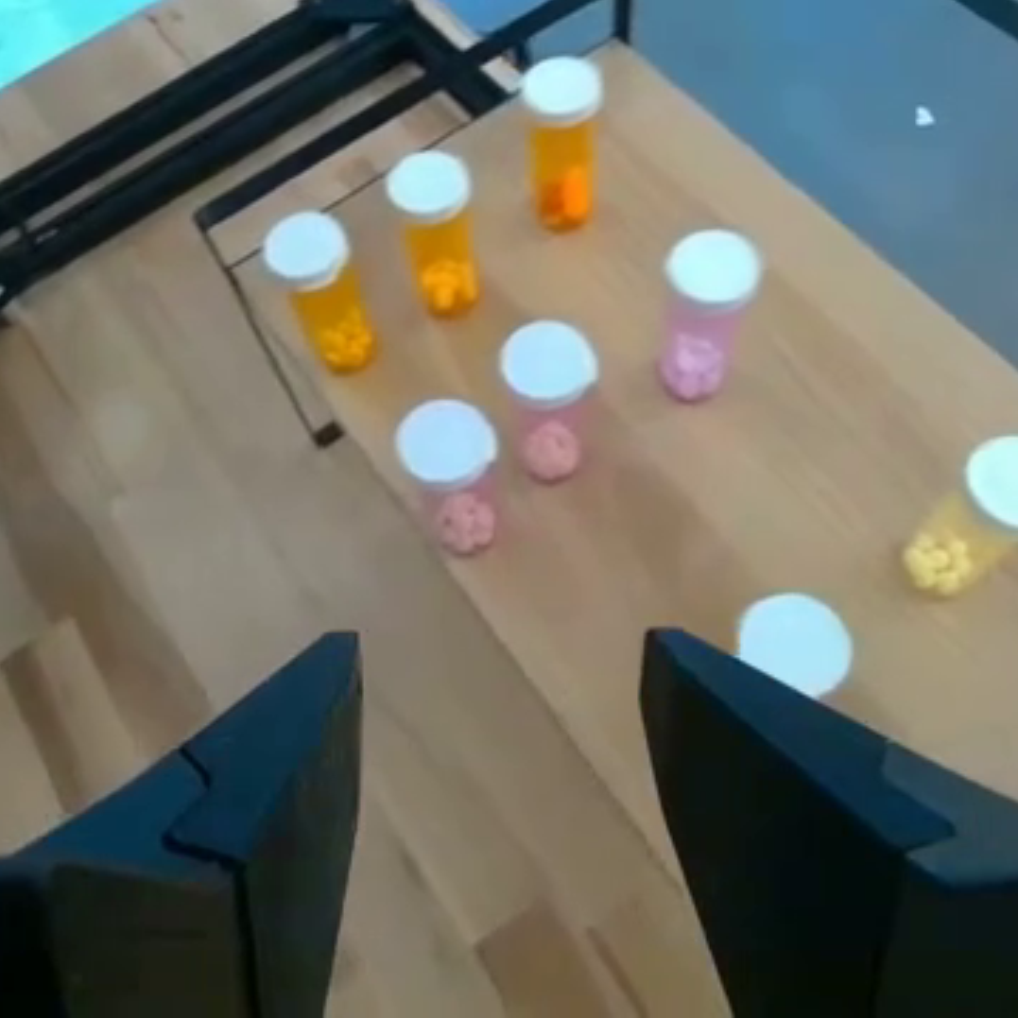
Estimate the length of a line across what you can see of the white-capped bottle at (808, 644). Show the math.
Actual span ≈ 2.7 cm
Endpoints: (745, 612), (851, 666)
Apparent span = √((851 - 745)² + (666 - 612)²) = 119 px
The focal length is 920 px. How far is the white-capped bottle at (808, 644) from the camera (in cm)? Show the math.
Depth = focal length · actual span / apparent span = 920 · 2.7 / 119 = 20.9 cm
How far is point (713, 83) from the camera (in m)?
1.70
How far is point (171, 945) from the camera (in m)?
0.05
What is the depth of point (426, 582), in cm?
46.7
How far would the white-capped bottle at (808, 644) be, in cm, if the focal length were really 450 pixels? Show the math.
Depth = focal length · actual span / apparent span = 450 · 2.7 / 119 = 10.2 cm
